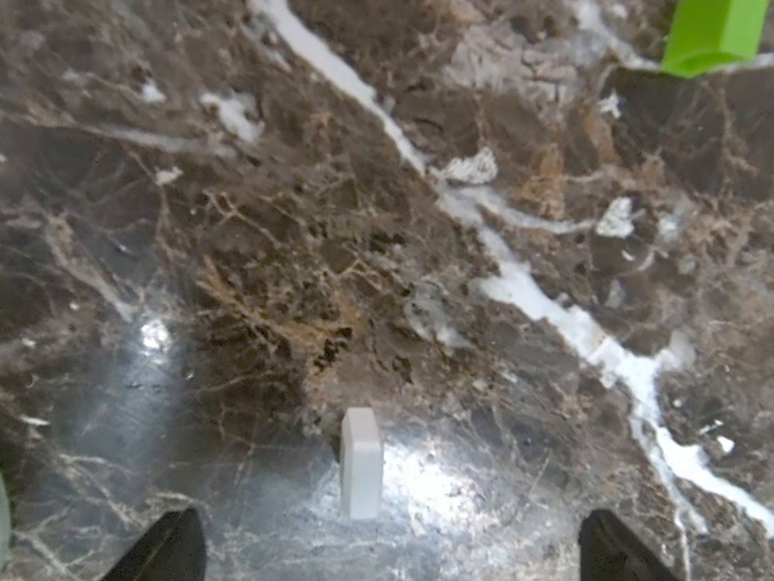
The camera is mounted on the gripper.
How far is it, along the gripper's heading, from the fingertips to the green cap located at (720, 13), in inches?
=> 1.9
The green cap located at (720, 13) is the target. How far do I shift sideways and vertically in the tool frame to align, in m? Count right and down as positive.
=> [+0.069, -0.086]
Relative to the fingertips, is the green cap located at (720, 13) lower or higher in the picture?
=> higher
